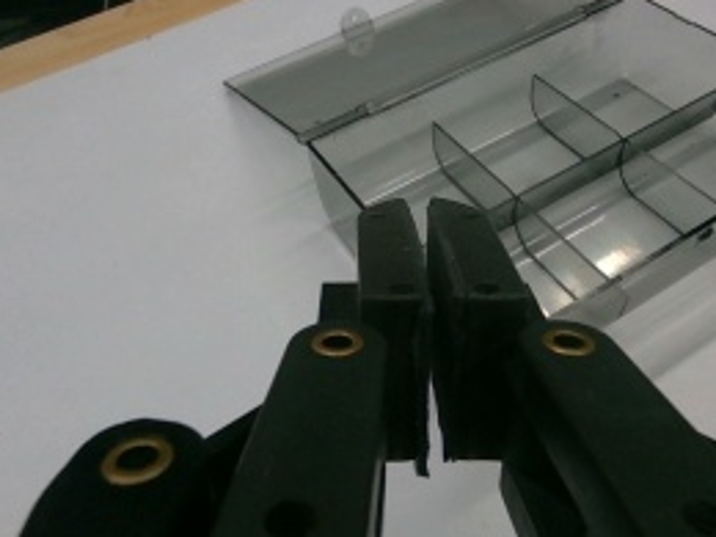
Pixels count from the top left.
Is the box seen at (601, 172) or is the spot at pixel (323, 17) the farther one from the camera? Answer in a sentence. As for the box seen at (601, 172) and the spot at pixel (323, 17), the farther away is the spot at pixel (323, 17).
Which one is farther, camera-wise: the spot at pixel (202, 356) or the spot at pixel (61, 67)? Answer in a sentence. Depth comparison of the spot at pixel (202, 356) and the spot at pixel (61, 67): the farther is the spot at pixel (61, 67).
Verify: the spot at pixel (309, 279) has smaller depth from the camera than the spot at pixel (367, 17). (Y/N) Y
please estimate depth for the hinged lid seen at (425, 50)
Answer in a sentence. The depth of the hinged lid seen at (425, 50) is 353 millimetres.
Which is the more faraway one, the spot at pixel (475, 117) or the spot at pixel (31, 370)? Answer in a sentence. Of the spot at pixel (475, 117) and the spot at pixel (31, 370), the one with the larger depth is the spot at pixel (475, 117).
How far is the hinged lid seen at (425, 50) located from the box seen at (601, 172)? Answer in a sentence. As the crow flies, the hinged lid seen at (425, 50) to the box seen at (601, 172) is 142 millimetres.
